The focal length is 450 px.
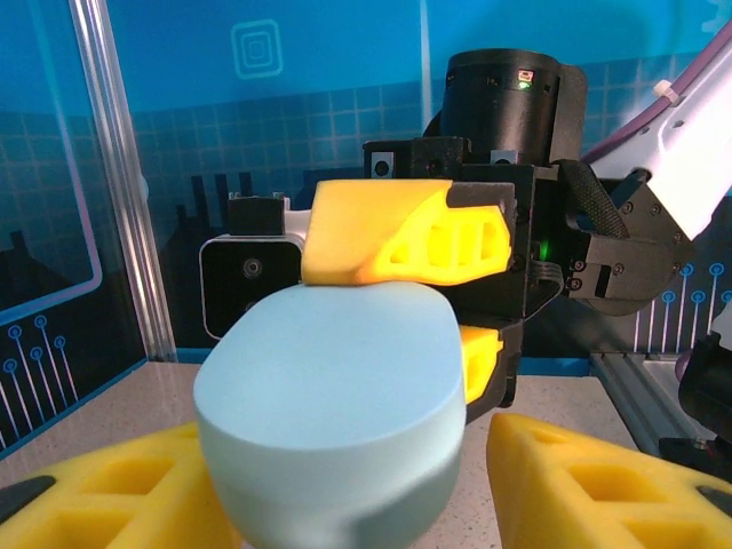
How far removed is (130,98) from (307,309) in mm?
785

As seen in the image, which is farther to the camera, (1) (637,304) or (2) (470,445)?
(2) (470,445)

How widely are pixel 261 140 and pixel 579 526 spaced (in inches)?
27.46

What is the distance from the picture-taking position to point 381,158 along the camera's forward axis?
0.565 feet

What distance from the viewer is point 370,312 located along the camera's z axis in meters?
0.076

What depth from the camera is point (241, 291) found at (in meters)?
0.178

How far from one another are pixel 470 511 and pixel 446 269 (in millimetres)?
359

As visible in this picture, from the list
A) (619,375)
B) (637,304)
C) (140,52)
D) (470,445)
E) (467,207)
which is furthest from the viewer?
(140,52)

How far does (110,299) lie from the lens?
0.727 metres

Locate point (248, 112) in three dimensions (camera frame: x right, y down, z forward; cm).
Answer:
(-17.8, -24.5, 67.5)

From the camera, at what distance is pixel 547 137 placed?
0.224m

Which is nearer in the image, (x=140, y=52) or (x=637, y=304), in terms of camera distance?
(x=637, y=304)

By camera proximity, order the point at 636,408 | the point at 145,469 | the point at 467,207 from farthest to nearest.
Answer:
1. the point at 636,408
2. the point at 467,207
3. the point at 145,469

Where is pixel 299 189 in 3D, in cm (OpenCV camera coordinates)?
(-10.4, -13.1, 69.2)

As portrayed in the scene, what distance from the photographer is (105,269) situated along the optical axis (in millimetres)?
717

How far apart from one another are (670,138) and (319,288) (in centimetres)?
24.5

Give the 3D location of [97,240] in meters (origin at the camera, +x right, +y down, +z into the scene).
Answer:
(-0.427, -0.053, 0.703)

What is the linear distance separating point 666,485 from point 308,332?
56 mm

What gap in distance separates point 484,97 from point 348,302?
6.61 inches

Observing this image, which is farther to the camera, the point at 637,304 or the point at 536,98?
the point at 637,304

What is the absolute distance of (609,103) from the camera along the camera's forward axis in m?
0.570

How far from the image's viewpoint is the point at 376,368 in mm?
62

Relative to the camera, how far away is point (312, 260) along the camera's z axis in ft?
0.304
